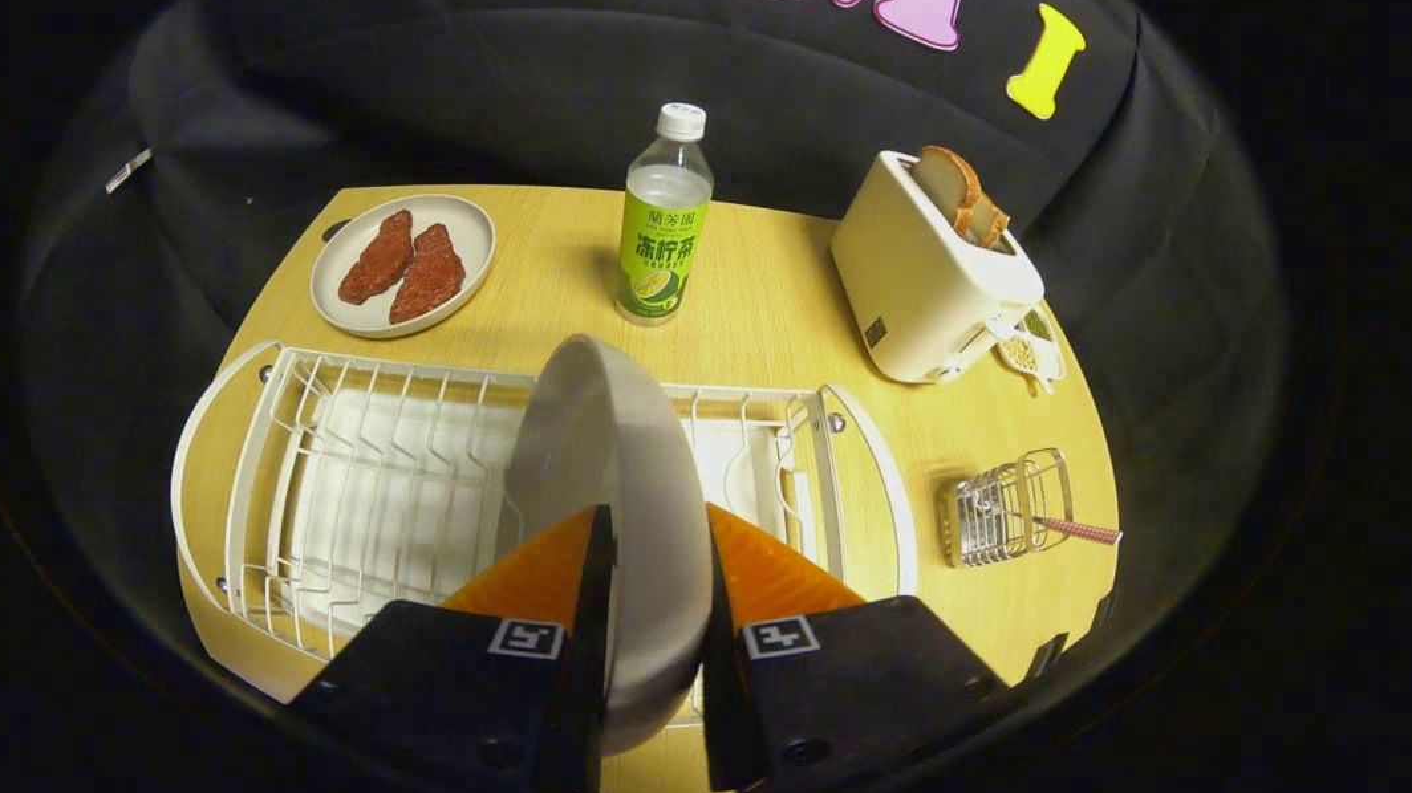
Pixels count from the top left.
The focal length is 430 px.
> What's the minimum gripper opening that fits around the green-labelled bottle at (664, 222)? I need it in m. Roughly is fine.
0.06 metres
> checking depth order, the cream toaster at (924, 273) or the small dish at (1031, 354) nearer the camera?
the cream toaster
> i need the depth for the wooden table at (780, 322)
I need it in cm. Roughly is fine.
39 centimetres
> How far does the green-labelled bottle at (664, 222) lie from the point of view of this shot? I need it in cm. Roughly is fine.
28 centimetres
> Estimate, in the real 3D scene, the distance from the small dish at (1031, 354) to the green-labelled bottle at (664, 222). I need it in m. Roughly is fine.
0.48 metres
